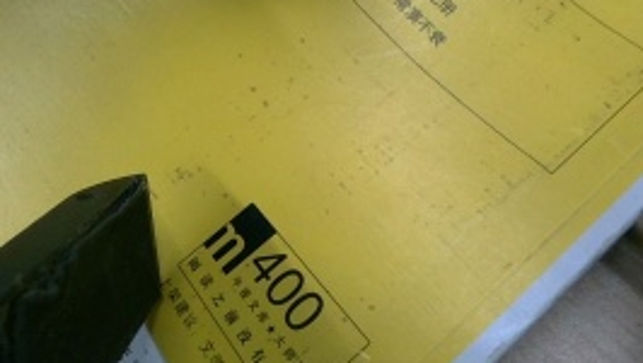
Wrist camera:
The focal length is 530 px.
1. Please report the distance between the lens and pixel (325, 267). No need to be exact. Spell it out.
Nine centimetres
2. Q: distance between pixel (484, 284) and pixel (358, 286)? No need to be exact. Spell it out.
Two centimetres
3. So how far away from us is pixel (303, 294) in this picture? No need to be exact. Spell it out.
Nine centimetres
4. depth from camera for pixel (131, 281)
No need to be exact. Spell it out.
Eight centimetres
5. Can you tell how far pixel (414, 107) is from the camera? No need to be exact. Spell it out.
Ten centimetres
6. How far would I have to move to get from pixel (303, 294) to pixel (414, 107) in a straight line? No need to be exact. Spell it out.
Four centimetres
